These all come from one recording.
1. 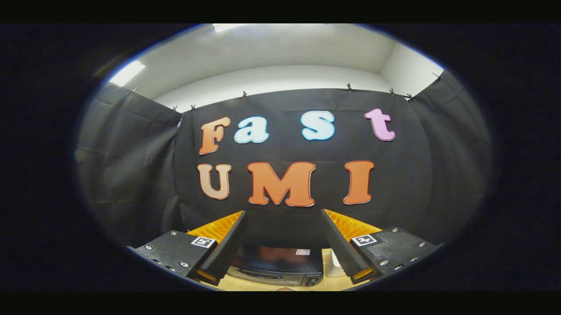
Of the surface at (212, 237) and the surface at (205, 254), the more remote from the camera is the surface at (212, 237).
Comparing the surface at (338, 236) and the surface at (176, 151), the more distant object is the surface at (176, 151).
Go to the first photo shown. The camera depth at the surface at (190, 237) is 7.1cm.
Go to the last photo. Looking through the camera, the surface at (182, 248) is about 5.6cm away.
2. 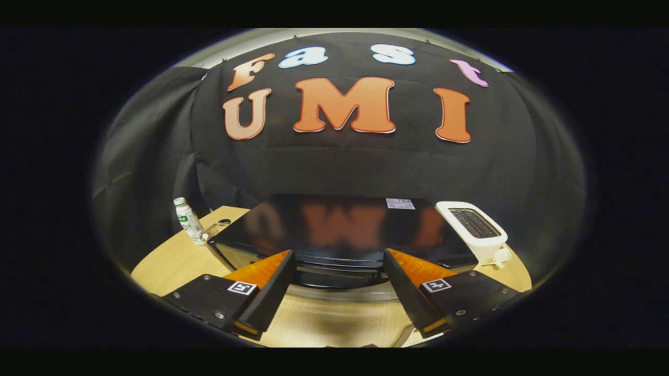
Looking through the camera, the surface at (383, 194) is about 64.0cm away.
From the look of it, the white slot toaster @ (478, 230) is 26.1cm from the camera.
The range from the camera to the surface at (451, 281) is 7.4cm.
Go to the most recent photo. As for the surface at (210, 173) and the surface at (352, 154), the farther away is the surface at (210, 173).
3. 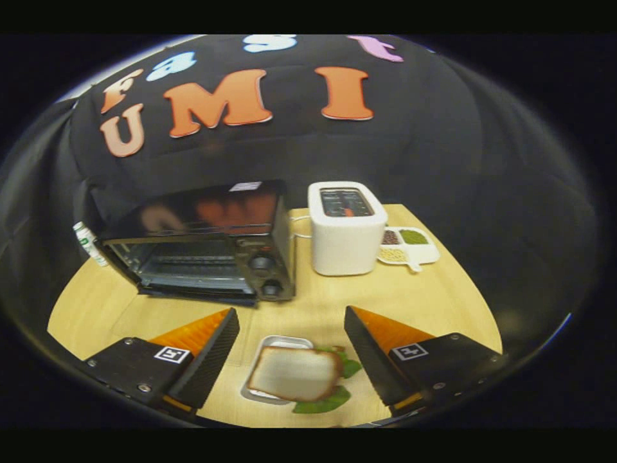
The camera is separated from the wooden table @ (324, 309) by 35.1cm.
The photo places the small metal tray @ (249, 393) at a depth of 20.0cm.
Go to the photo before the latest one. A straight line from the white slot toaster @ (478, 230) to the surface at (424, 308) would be 31.7cm long.
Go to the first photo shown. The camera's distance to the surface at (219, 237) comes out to 8.9cm.
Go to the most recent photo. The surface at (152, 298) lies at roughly 36.9cm from the camera.
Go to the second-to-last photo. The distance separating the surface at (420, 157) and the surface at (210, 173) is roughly 103.5cm.
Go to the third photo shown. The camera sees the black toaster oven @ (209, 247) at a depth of 41.2cm.
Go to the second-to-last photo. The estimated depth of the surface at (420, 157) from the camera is 55.7cm.
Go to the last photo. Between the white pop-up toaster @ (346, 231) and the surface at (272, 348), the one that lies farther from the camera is the white pop-up toaster @ (346, 231).
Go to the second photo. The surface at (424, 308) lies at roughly 6.2cm from the camera.
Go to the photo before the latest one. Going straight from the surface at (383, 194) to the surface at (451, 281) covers 57.9cm.
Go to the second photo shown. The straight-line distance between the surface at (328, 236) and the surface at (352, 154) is 45.0cm.
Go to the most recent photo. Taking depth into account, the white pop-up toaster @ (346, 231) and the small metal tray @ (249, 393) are 32.4cm apart.
